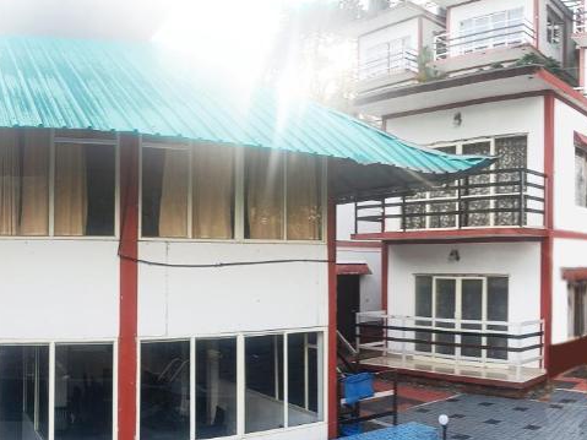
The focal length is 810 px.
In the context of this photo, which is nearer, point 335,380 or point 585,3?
point 335,380

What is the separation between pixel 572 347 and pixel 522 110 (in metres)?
5.66

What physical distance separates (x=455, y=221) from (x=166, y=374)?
9.73 meters

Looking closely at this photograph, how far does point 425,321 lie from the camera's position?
63.8ft

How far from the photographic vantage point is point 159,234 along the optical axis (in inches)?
470

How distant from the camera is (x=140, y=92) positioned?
12383 mm

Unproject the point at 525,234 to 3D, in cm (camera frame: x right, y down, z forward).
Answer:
(495, 32, 1737)

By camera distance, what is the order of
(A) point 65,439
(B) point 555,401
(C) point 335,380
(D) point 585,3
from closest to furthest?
(A) point 65,439
(C) point 335,380
(B) point 555,401
(D) point 585,3

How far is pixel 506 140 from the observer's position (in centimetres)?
1874

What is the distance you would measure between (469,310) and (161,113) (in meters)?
10.1

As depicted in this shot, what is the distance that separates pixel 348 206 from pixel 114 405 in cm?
1565

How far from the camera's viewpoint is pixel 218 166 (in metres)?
12.5

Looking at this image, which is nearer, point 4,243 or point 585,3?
point 4,243

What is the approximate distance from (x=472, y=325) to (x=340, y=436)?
20.6ft

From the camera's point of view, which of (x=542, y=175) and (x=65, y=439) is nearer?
(x=65, y=439)

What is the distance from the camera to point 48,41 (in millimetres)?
14355

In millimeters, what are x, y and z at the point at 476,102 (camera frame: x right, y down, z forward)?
(4247, -2703, 19187)

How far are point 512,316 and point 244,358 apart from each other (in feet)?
26.3

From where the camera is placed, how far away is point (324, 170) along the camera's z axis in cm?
1346

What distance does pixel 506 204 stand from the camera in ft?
61.6

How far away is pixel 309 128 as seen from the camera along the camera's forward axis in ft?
42.0

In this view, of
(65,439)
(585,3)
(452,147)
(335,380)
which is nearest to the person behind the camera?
(65,439)

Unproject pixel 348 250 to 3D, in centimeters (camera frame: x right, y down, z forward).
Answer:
(166, 93, 2441)
